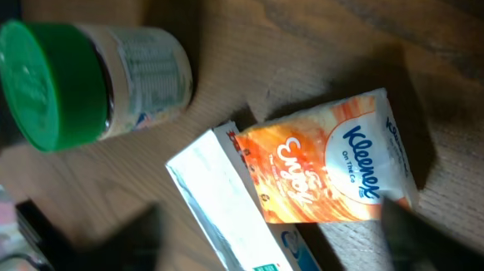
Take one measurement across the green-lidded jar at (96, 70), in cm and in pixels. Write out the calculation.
Physical size ≈ 6.4 cm
Edge pixels: (96, 25), (96, 140)
Size in pixels = 140 − 25 = 115 px
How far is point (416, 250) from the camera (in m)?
0.07
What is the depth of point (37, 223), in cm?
44.2
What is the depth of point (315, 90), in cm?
14.0
